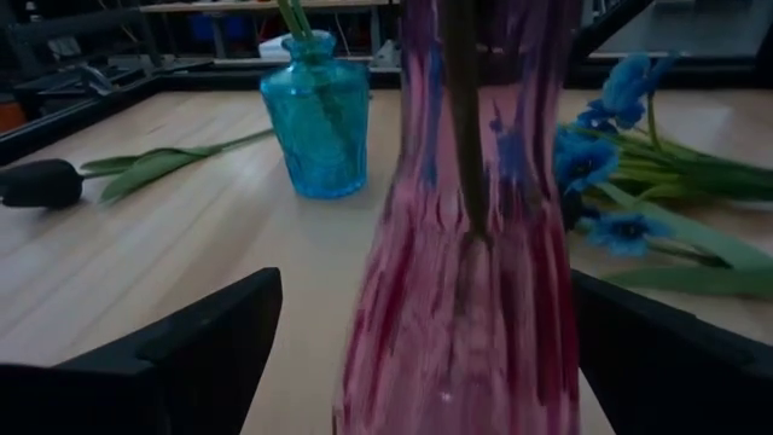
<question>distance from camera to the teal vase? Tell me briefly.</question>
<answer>The camera is 0.231 m from the teal vase.</answer>
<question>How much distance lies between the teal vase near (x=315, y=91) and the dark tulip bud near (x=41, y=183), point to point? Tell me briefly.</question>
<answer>I get 0.200 m.</answer>
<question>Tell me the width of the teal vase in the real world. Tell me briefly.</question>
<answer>That'd be about 0.062 m.</answer>
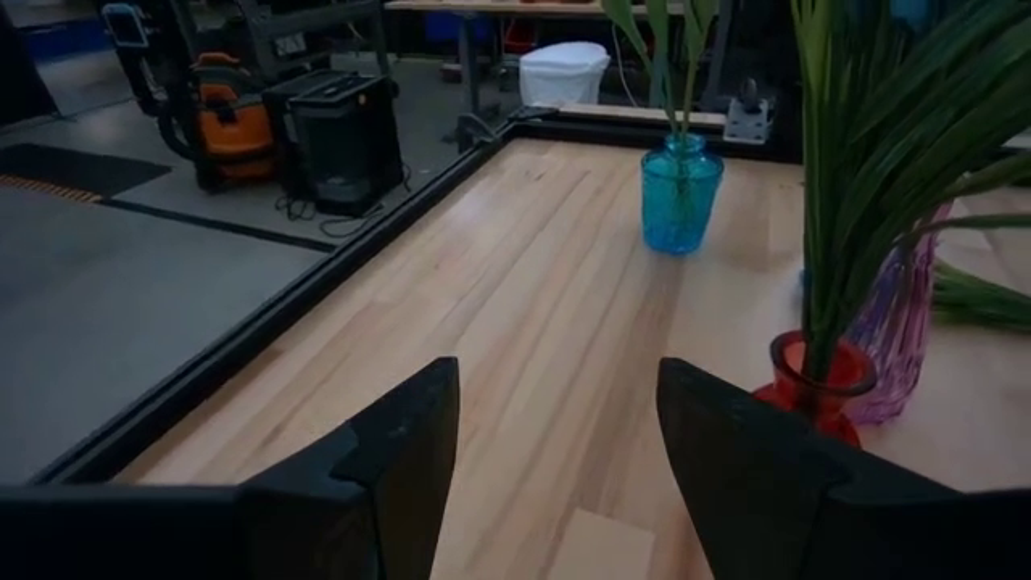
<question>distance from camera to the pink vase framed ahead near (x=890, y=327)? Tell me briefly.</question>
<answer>The camera is 0.277 m from the pink vase framed ahead near (x=890, y=327).</answer>
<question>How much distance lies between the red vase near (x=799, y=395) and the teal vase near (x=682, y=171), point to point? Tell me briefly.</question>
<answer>I get 0.278 m.</answer>
